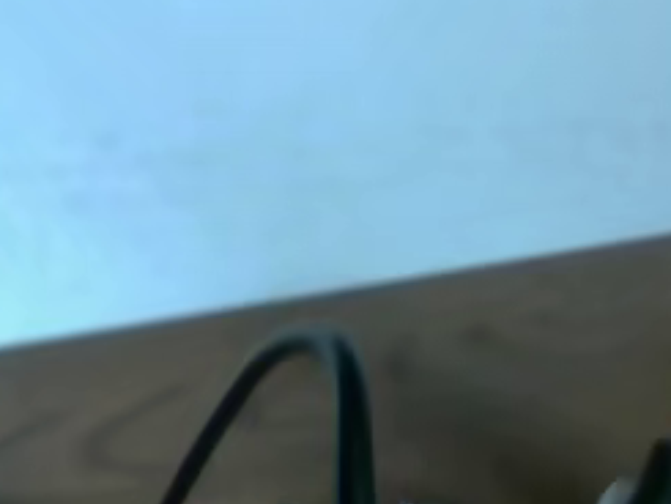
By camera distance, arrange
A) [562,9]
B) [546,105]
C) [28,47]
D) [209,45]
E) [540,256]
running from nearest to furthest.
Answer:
[28,47] → [209,45] → [562,9] → [546,105] → [540,256]

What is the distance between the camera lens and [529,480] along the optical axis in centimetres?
63.0

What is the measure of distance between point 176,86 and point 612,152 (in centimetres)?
44.1

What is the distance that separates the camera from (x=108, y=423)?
585 mm

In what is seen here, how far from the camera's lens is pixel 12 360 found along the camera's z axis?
605mm

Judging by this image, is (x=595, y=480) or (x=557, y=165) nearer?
(x=595, y=480)

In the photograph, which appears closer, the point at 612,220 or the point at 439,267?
the point at 439,267

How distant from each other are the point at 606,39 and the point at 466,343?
0.895ft

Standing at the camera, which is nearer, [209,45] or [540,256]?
[209,45]

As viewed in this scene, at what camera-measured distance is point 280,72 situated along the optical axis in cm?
58.1

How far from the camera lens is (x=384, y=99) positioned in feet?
2.099

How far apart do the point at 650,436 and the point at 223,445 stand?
34.0 centimetres

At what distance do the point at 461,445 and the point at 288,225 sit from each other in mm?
205

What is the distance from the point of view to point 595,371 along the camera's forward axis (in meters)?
0.746

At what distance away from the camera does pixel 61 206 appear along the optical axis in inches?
22.25

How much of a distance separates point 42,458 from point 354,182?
0.964 feet

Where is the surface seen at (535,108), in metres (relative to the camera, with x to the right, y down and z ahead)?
(0.164, -0.118, 0.724)

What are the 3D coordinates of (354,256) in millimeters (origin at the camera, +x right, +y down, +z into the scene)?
(17, 3, 732)

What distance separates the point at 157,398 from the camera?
609 mm

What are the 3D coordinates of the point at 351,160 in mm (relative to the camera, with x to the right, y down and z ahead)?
(13, -68, 662)

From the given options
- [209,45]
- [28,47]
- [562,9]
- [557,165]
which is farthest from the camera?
[557,165]

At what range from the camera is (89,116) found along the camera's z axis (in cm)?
53.6

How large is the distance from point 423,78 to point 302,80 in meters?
0.100
